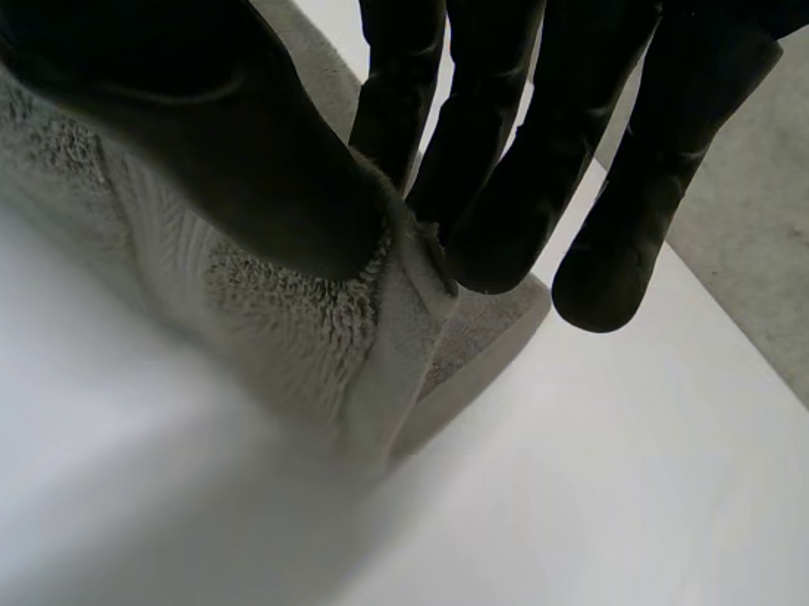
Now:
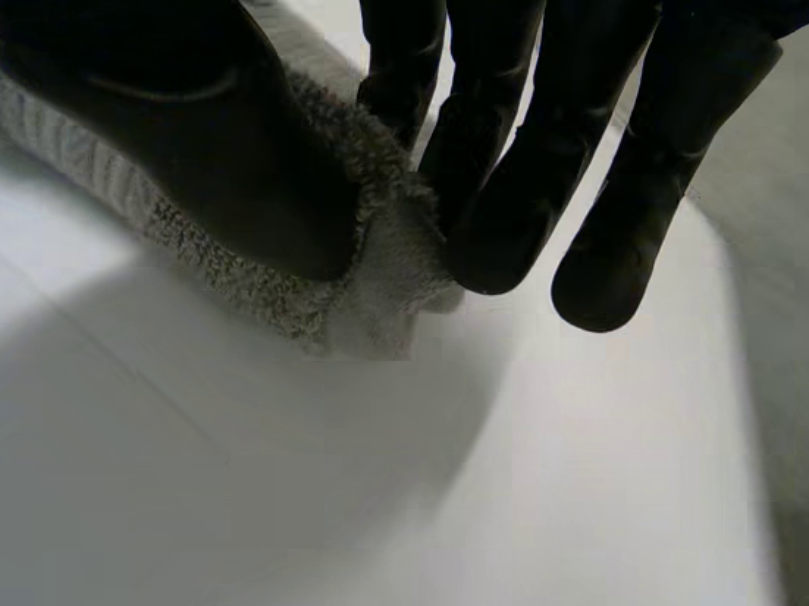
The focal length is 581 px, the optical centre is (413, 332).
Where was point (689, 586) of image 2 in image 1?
out of view
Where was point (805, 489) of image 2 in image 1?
out of view
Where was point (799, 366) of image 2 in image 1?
out of view
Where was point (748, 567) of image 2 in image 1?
out of view
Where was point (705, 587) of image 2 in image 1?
out of view
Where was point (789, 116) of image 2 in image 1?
out of view
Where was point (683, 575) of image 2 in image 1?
out of view
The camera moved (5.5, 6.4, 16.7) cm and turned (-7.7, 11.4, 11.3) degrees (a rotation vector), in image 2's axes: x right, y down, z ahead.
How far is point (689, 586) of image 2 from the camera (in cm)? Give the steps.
Same point in image 1: out of view, so can't triangulate
Depth by eye ~ 22.6 cm
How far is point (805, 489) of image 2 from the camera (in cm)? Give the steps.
Same point in image 1: out of view, so can't triangulate
Depth by eye ~ 64.2 cm
